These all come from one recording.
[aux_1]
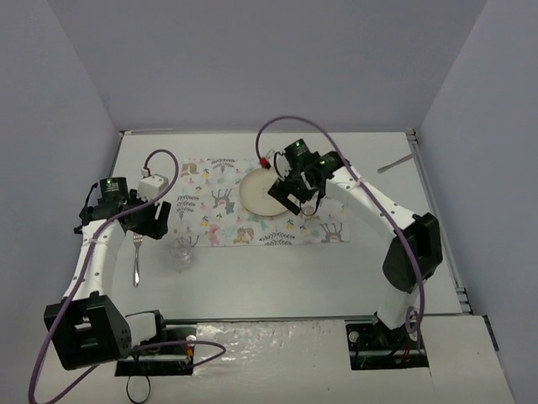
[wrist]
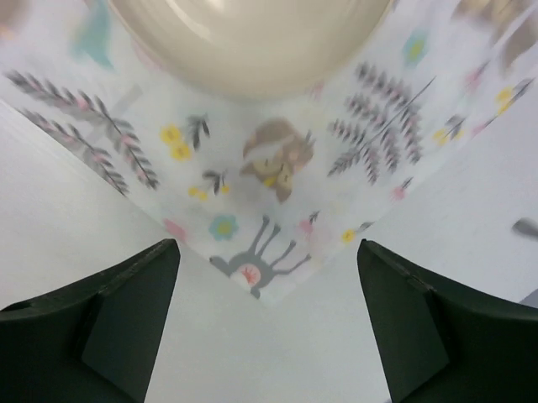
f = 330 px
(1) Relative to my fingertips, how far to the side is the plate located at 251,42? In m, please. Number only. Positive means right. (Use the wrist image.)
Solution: -0.012
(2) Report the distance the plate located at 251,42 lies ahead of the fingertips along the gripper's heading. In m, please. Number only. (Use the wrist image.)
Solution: 0.161
